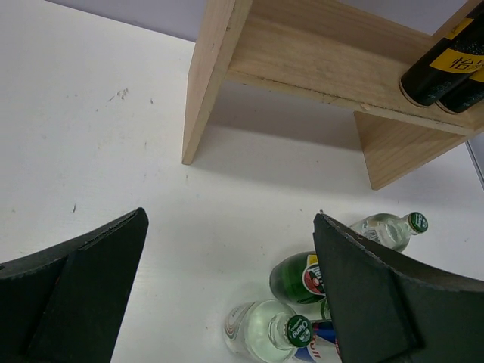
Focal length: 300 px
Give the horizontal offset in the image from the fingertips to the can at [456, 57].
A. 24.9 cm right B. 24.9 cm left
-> A. 24.9 cm right
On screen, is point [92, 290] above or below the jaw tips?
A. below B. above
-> A. below
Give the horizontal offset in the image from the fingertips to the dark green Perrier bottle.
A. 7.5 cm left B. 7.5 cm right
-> B. 7.5 cm right
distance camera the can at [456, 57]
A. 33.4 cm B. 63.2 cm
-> A. 33.4 cm
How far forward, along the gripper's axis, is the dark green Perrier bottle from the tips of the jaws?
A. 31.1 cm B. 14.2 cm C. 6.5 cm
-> C. 6.5 cm
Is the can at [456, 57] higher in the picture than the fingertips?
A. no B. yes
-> B. yes
